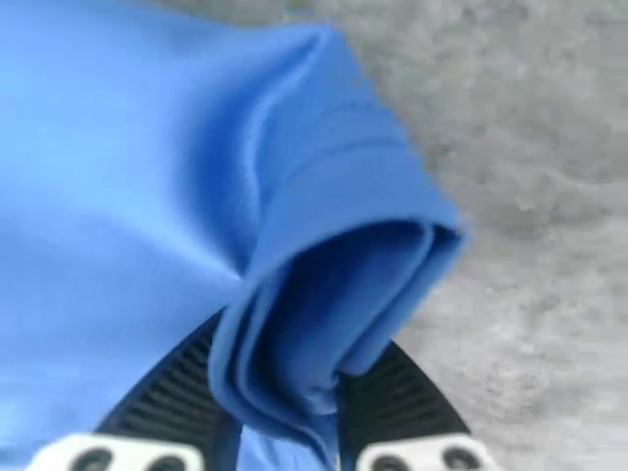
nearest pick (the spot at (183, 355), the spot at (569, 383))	the spot at (183, 355)
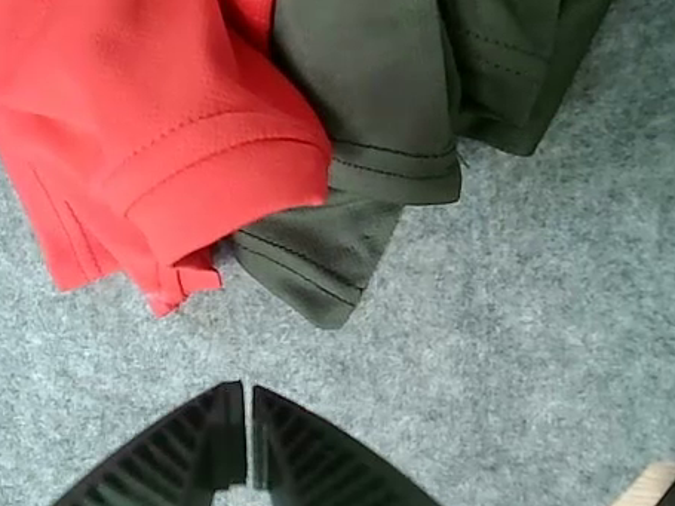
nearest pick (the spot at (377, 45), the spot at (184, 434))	the spot at (184, 434)
